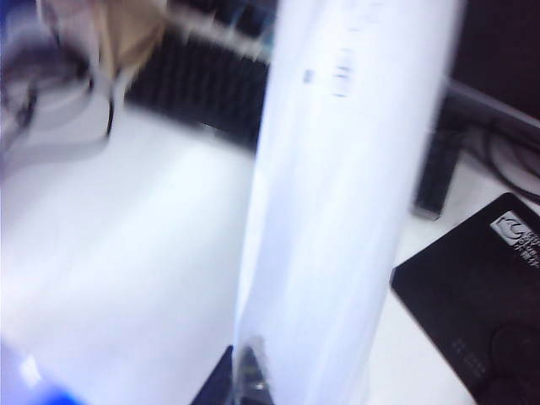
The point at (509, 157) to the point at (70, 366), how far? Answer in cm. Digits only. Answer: 57.6
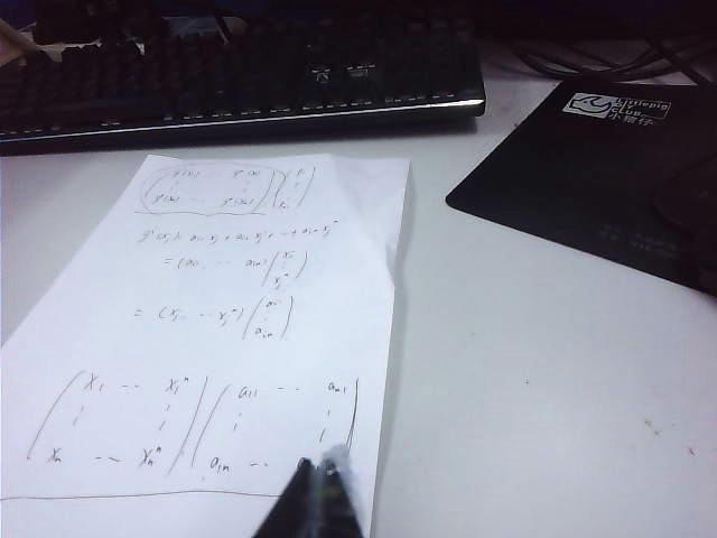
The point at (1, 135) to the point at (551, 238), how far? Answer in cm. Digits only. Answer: 43.8
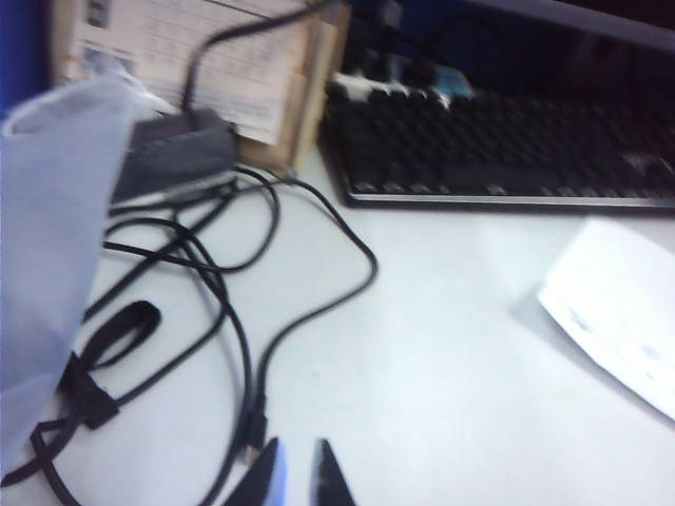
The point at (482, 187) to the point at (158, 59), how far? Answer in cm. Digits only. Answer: 26.4
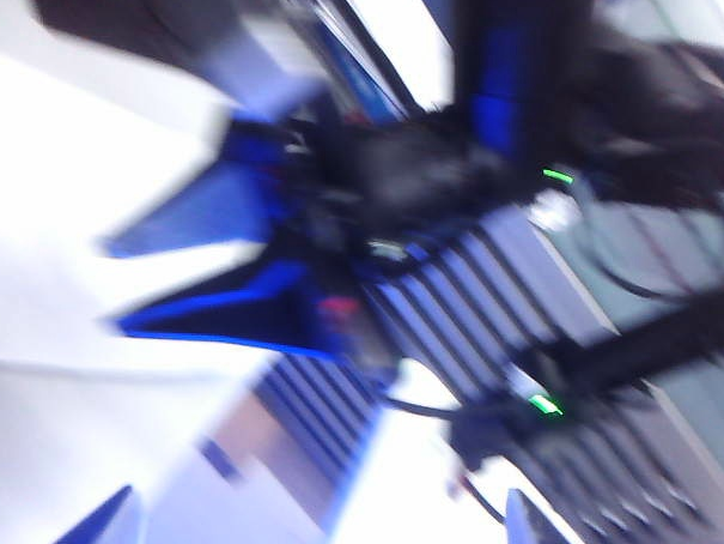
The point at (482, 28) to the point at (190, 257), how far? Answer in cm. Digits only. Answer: 26.7
